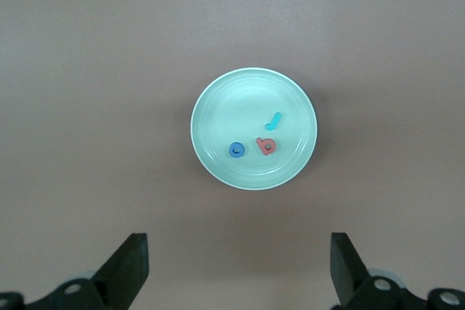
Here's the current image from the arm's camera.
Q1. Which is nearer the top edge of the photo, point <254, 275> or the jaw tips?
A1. the jaw tips

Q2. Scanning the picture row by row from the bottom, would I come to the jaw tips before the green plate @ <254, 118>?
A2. yes

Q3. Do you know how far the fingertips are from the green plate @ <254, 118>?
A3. about 34.8 centimeters

